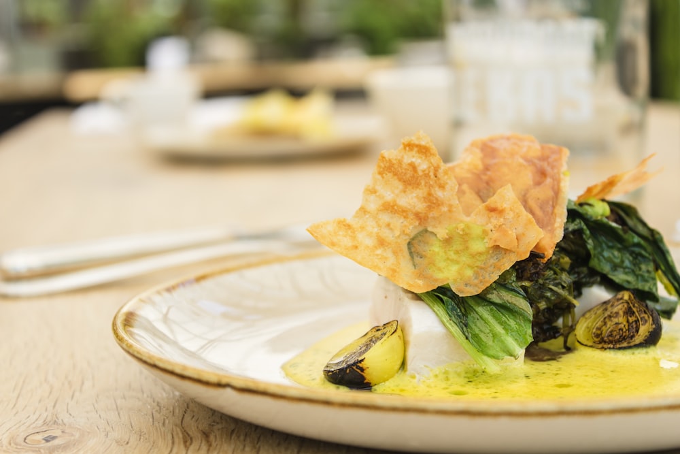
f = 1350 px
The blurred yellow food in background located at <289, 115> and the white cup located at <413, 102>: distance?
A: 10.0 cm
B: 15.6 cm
B
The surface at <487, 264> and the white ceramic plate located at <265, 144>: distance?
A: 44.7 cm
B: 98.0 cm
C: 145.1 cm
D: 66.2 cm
D
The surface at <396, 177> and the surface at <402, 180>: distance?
0.4 cm
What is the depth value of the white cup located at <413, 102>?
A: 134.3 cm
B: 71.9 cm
A
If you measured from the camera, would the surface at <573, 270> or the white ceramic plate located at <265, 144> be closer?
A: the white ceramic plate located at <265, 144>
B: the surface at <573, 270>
B
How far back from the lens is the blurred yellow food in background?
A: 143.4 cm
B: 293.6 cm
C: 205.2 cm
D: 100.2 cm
A
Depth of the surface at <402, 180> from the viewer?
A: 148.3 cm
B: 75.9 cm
B
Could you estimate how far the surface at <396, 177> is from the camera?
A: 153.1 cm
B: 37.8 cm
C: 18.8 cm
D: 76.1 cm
D
